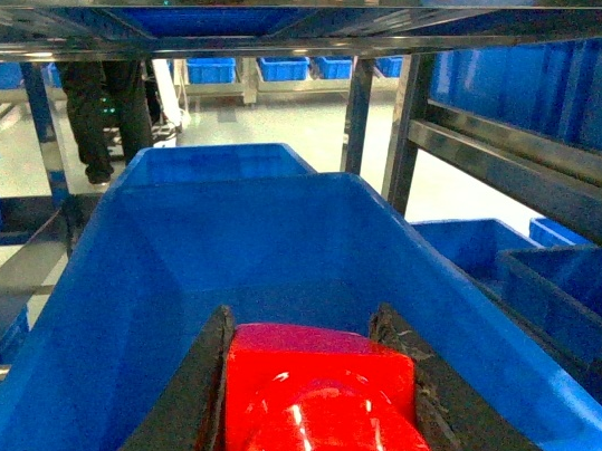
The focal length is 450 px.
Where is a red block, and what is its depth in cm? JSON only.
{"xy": [322, 400], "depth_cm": 6.7}
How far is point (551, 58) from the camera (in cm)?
66.5
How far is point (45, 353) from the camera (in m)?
0.299
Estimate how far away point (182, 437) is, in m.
0.064
